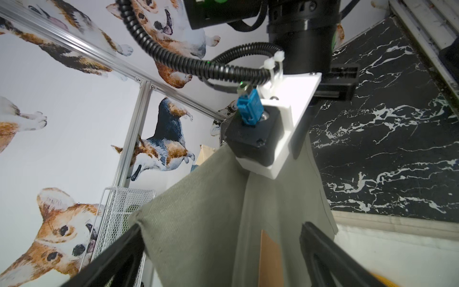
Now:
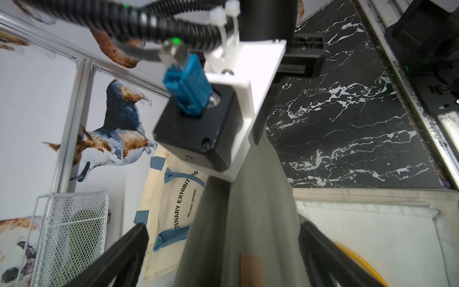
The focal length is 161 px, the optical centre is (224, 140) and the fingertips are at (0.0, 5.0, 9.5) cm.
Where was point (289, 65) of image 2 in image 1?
[324, 91]
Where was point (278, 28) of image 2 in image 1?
[314, 64]
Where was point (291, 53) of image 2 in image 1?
[325, 82]
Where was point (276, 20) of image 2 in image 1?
[313, 58]
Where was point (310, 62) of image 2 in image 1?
[343, 88]
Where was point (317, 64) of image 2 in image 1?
[350, 91]
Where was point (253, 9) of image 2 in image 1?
[294, 52]
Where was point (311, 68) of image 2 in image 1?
[344, 94]
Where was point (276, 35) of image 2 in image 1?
[313, 69]
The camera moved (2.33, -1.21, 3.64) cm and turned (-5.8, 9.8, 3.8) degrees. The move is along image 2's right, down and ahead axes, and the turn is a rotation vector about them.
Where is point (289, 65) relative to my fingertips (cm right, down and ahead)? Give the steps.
Same point in image 1: (324, 91)
Lens distortion: small
With the camera's turn undone = (324, 91) rotated by (5.8, -9.8, -3.8) degrees = (288, 72)
Disparity in y = 72 - 65 = 7 px, too small to triangulate
Depth: about 11.2 cm
Right of the camera: about 4.5 cm
Down from the camera: about -4.9 cm
Offset = (right, down, depth) - fingertips = (4.5, -4.9, 11.2) - (0.0, 5.0, 9.5) = (4.5, -9.9, 1.7) cm
Between the fingers? no
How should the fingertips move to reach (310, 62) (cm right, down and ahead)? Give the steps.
Same point in image 1: (343, 88)
Lens distortion: small
With the camera's turn undone = (343, 88) rotated by (5.8, -9.8, -3.8) degrees = (305, 69)
Disparity in y = 69 - 62 = 7 px, too small to triangulate
Depth: about 10.7 cm
Right of the camera: about 5.8 cm
Down from the camera: about -4.9 cm
Offset = (right, down, depth) - fingertips = (5.8, -4.9, 10.7) - (0.0, 5.0, 9.5) = (5.8, -9.9, 1.2) cm
Between the fingers? no
